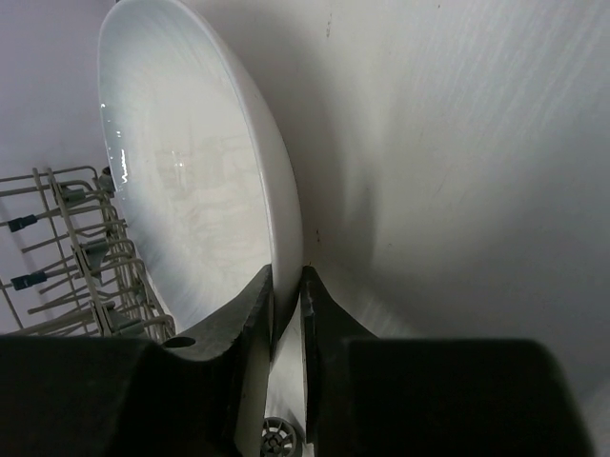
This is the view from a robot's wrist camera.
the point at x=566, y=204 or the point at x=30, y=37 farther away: the point at x=30, y=37
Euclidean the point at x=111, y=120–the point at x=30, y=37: 12.8 cm
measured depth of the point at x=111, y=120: 29.3 cm
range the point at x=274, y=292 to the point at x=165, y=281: 19.6 cm
